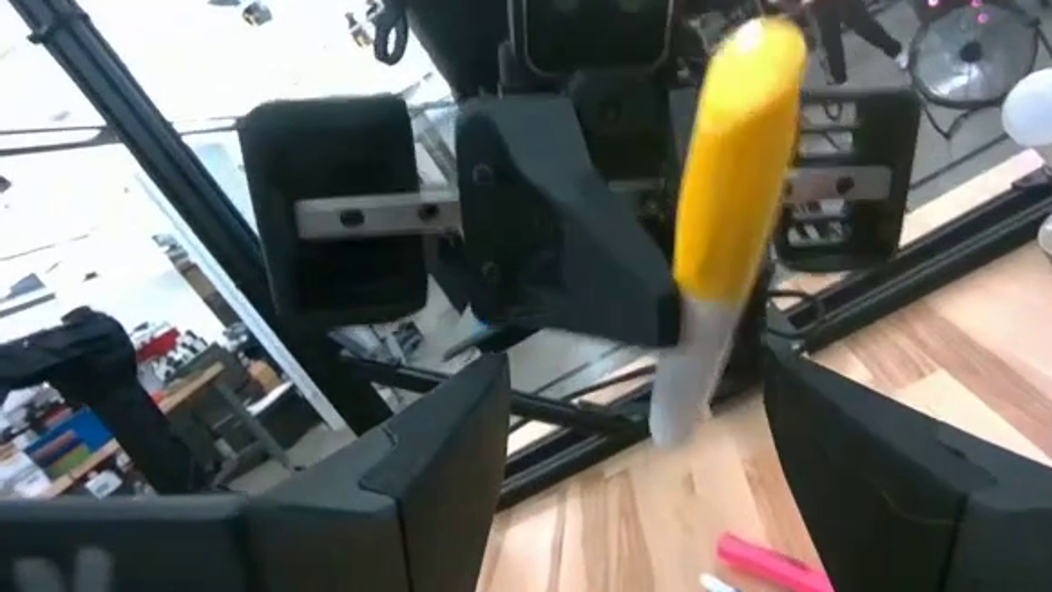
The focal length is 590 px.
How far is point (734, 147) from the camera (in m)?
0.067
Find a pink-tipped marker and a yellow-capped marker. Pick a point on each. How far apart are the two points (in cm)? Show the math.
Pink-tipped marker: at (757, 562), depth ≈ 38.1 cm
Yellow-capped marker: at (743, 147), depth ≈ 6.7 cm
Gap across the image ≈ 22.7 cm
Depth gap = 38.1 - 6.7 = 31.4 cm
Distance = √(gap across the image² + depth gap²) = √(22.7² + 31.4²) = 38.7 cm
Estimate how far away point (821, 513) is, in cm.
8.6
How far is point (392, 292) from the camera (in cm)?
17.0
